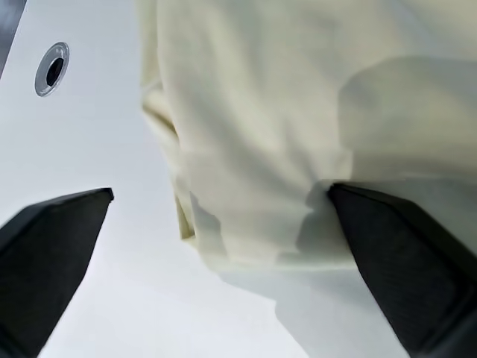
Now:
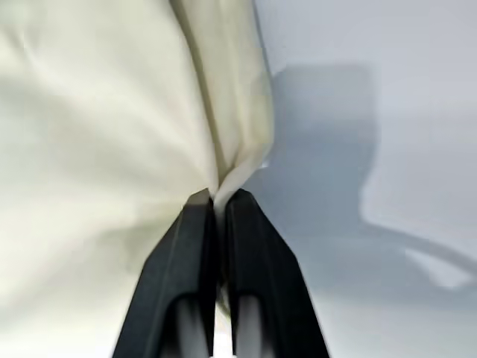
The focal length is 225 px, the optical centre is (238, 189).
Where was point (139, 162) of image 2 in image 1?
out of view
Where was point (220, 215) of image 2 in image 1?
moved
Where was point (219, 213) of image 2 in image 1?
moved
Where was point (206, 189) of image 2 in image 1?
moved
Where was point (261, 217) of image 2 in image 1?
on the gripper
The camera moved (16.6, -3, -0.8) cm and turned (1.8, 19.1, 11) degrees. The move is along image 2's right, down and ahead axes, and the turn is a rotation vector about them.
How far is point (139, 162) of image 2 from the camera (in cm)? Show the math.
Same point in image 1: out of view, so can't triangulate
Depth ≈ 9.8 cm
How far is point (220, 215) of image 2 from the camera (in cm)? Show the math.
Same point in image 1: it moved, so can't triangulate
Depth ≈ 7.5 cm
